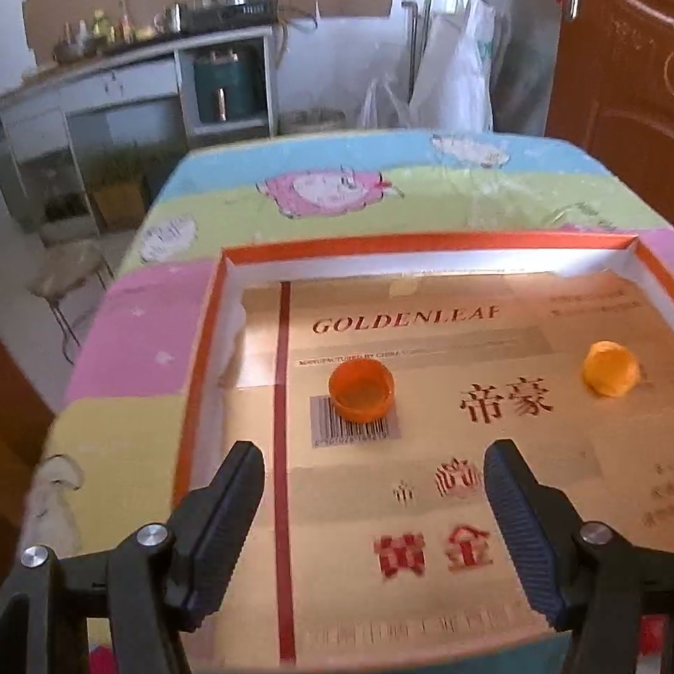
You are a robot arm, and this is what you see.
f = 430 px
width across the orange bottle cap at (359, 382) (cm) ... 3
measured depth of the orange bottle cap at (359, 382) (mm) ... 200
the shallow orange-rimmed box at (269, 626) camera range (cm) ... 13
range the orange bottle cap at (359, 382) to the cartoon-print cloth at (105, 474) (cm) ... 13
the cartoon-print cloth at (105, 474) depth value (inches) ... 7
